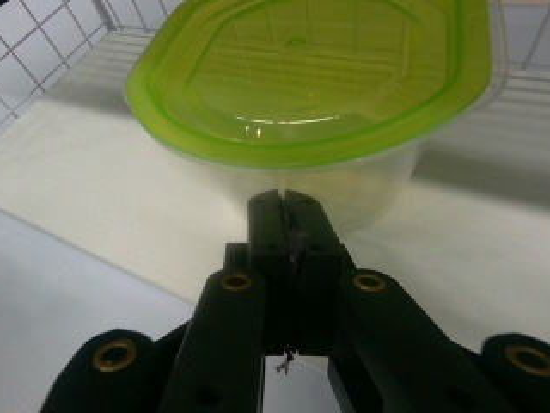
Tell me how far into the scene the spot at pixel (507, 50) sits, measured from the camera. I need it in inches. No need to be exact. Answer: 7 inches, roughly.
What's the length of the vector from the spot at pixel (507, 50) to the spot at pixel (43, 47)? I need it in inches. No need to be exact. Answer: It comes to 13 inches.
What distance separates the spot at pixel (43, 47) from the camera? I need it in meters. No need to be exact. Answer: Around 0.30 meters.
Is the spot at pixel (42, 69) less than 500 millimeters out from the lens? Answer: yes
